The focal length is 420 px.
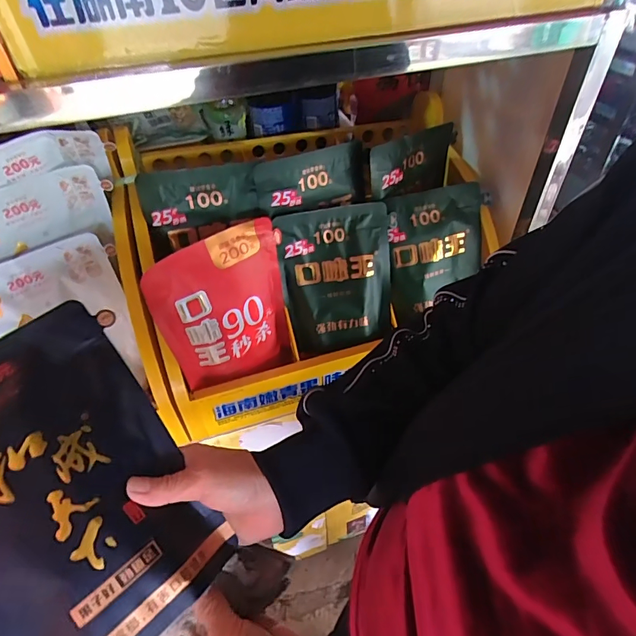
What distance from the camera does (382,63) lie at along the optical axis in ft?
1.150

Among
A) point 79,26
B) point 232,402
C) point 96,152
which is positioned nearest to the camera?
point 79,26

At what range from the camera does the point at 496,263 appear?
1.083ft

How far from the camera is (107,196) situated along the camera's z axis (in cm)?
52.0

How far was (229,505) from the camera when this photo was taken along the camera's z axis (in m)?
0.301

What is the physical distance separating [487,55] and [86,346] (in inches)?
17.66

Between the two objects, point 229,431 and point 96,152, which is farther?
point 229,431

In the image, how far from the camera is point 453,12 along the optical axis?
371 mm

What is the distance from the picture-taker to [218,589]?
0.309m

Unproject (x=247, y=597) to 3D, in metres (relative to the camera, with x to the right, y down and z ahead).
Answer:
(-0.053, 0.209, 0.317)

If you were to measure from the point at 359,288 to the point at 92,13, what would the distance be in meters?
0.410

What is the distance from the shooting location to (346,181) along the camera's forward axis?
588 mm

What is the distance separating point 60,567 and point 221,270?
31.6cm

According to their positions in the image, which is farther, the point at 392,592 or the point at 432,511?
the point at 392,592

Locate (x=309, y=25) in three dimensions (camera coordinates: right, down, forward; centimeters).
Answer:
(-0.7, -22.8, 32.9)

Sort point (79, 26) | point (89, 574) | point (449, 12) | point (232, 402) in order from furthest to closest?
point (232, 402) > point (449, 12) > point (79, 26) > point (89, 574)

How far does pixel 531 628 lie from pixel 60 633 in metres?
0.269

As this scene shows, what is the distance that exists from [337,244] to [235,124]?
0.295 m

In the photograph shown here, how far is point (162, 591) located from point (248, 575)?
0.073m

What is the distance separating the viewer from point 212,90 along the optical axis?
31.7 cm

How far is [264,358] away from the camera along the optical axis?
59.1cm

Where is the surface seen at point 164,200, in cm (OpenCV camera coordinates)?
(-18.7, -14.3, 51.6)

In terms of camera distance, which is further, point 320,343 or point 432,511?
point 320,343
